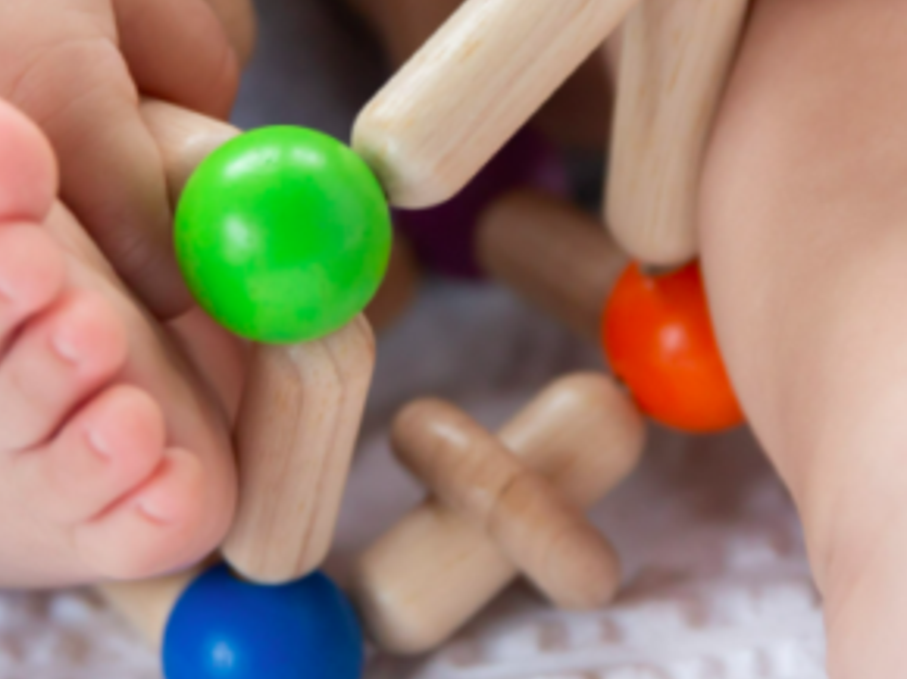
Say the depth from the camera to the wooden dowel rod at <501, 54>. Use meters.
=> about 0.297 meters
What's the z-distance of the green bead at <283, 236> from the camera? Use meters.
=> about 0.280 meters
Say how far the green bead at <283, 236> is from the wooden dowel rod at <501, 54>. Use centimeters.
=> about 3.3 centimeters
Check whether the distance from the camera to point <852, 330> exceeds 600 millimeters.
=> no
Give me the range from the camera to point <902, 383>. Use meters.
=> about 0.286 meters
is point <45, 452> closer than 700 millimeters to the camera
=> yes
